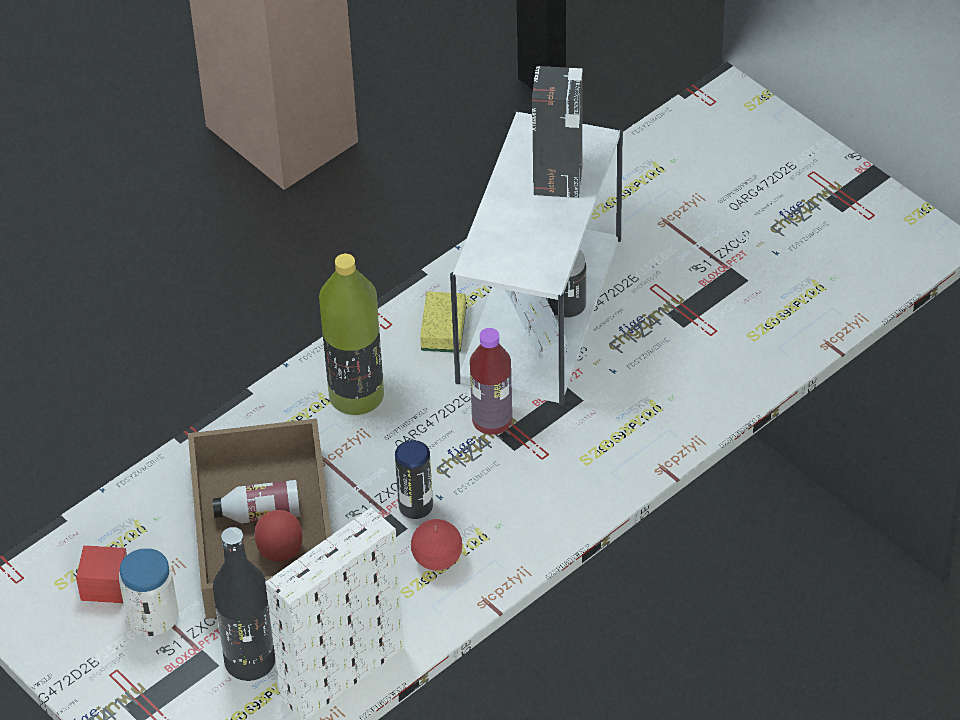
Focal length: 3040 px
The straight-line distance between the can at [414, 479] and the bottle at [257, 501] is 0.24 metres.
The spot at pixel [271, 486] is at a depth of 4.62 metres.
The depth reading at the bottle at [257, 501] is 4.60 metres.
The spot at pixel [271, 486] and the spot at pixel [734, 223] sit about 0.94 metres from each other.
